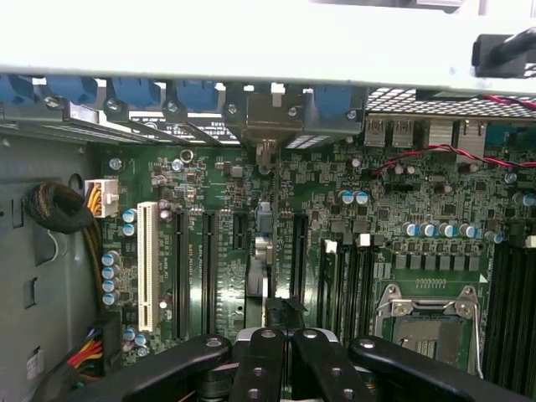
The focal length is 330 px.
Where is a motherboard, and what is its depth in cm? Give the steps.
Location: (382, 253)
Edges: (103, 237), (494, 250)
Size in the image = sqrt((494 - 103)^2 + (250 - 237)^2) = 391 px
Real size ≈ 27.4 cm
Distance from the camera = focal length * real size / size in the image = 330 * 27.4 / 391 = 23.1 cm
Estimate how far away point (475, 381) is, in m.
0.082
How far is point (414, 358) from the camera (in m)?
0.094
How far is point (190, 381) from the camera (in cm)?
9.3
